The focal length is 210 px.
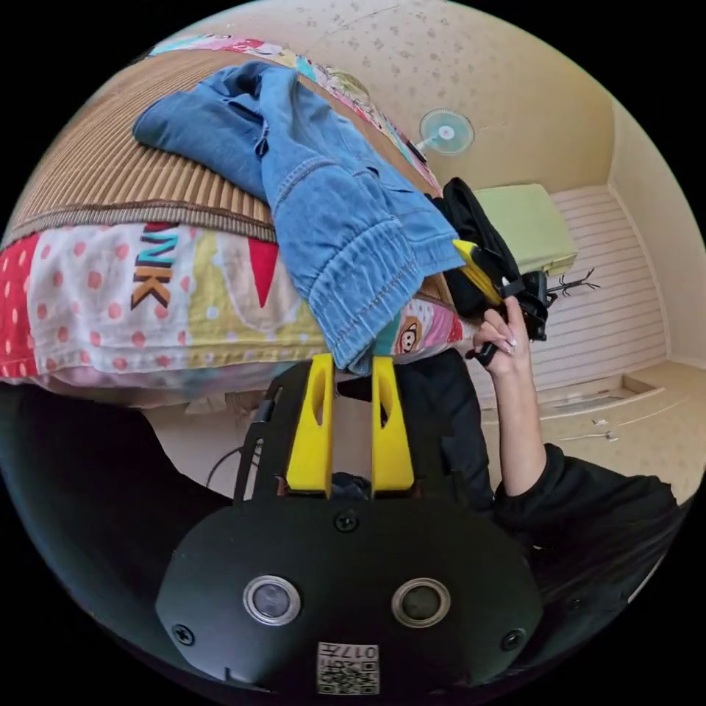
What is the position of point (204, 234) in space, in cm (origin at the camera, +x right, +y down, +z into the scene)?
(-8.7, -7.3, 8.9)

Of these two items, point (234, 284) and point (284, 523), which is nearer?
point (284, 523)

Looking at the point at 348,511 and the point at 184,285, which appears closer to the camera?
the point at 348,511

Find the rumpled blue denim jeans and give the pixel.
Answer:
(323, 184)

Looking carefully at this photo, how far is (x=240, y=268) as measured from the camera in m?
0.110

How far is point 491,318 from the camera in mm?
250

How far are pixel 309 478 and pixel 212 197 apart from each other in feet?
0.529

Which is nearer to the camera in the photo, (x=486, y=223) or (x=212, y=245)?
(x=212, y=245)

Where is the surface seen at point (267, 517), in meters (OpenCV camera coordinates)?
(-0.024, 0.043, 0.044)

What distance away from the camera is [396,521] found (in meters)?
0.045

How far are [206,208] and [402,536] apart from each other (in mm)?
176

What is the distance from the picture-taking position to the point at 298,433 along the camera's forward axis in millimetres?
76

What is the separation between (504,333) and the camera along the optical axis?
232 mm

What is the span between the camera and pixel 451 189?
411mm

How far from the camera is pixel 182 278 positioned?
8.3 centimetres

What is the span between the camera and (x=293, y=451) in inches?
2.76

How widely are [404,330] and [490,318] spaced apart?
0.127 meters

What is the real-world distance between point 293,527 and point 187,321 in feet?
0.358
